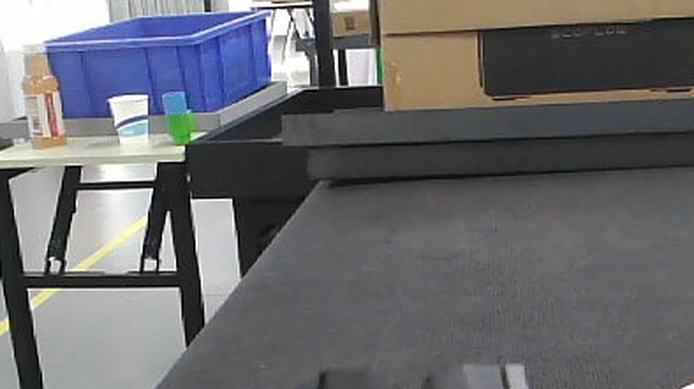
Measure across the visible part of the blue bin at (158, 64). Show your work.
Physical size ≈ 47.1 cm
Opposite edges: (53, 71), (268, 57)
Size in the image = √((268 − 53)² + (71 − 57)²) = 215 px
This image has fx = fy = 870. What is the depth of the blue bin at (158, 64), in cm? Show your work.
Depth = focal length × physical size ÷ size in the image = 870 × 47.1 ÷ 215 = 190.6 cm
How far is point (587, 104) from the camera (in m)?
1.006
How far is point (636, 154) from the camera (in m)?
1.003
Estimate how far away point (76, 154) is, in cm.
169.9
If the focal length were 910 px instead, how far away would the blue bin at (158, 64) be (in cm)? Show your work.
Depth = focal length × physical size ÷ size in the image = 910 × 47.1 ÷ 215 = 199.4 cm
